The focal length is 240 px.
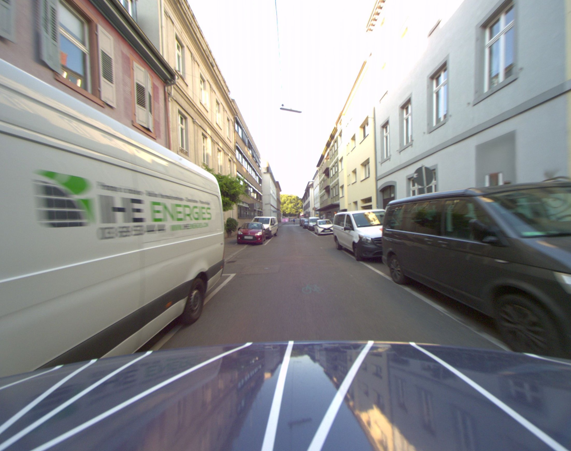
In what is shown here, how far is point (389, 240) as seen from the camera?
5.64 m

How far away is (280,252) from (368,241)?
5461 millimetres

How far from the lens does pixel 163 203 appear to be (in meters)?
2.90

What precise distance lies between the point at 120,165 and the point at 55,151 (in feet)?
2.04

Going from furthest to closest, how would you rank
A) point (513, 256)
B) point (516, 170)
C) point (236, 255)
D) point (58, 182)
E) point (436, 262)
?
point (236, 255)
point (516, 170)
point (436, 262)
point (513, 256)
point (58, 182)

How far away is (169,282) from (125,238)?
898 millimetres

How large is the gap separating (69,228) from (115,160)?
2.66 feet

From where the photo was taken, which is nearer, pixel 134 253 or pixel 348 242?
pixel 134 253

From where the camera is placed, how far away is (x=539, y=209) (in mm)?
2879

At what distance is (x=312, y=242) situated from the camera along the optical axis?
653 inches

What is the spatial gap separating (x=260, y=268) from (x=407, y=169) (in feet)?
29.6

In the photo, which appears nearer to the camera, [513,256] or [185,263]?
[513,256]

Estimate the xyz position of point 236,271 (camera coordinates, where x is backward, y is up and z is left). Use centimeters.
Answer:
(-821, -159, 168)

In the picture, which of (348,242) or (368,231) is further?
(348,242)

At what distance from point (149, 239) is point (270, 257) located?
27.2 ft

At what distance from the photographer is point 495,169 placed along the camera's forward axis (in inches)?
270

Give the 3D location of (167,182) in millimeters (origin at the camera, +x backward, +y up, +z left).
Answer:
(-3070, 555, 1506)

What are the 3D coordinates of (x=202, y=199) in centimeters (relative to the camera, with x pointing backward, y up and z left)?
(-412, 45, 143)

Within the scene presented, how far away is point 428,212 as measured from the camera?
3.99 m

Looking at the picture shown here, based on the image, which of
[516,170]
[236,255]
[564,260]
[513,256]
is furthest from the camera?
[236,255]

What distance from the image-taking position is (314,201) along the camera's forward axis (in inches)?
2362

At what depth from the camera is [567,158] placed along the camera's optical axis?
4914mm

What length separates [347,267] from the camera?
7.98 meters
